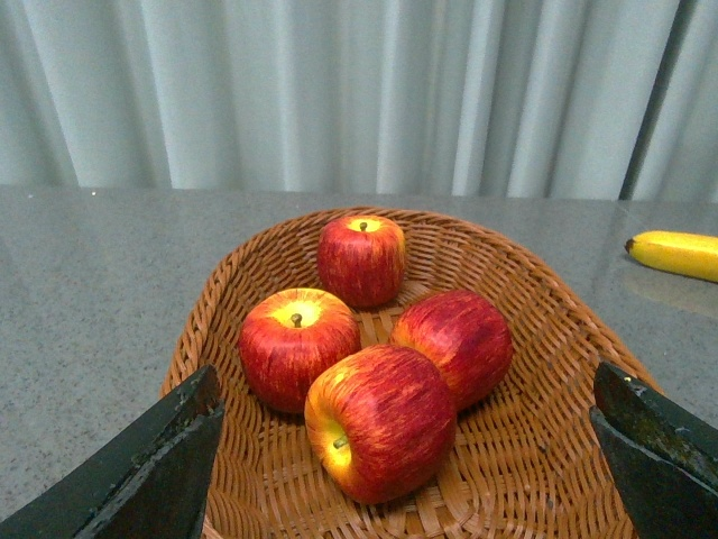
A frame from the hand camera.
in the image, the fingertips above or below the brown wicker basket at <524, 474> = Above
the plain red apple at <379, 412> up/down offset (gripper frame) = Down by 7.7 cm
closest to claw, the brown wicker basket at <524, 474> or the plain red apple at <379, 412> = The plain red apple
